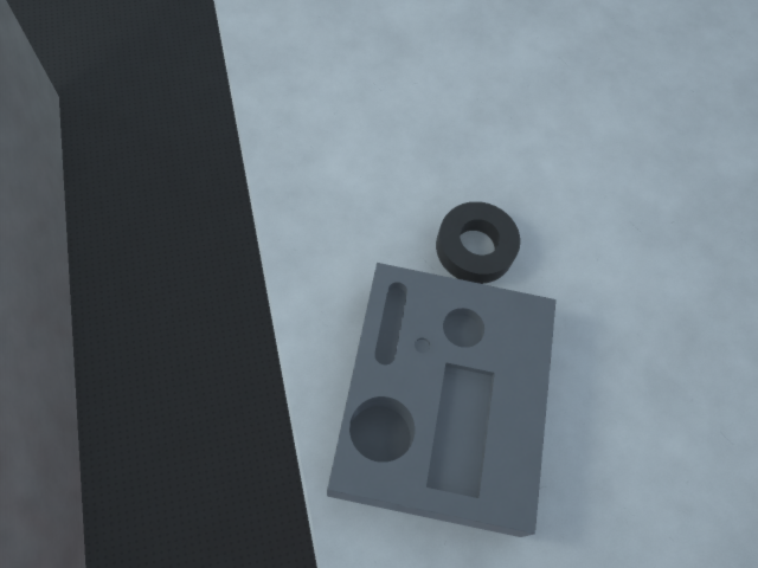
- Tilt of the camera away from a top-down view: 24 deg
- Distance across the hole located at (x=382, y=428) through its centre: 1.7 inches
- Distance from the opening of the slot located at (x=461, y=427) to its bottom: 0.3 inches
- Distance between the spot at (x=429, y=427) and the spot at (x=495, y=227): 6.9 inches
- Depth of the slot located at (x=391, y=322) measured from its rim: 0.4 inches
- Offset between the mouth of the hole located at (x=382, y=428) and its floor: 1.1 inches
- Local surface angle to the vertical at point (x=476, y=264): 90 deg
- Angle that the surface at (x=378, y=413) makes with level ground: 1 deg
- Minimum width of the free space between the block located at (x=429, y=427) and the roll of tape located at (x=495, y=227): 0.6 inches
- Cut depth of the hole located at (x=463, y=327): 0.5 inches
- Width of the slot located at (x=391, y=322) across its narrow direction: 0.6 inches
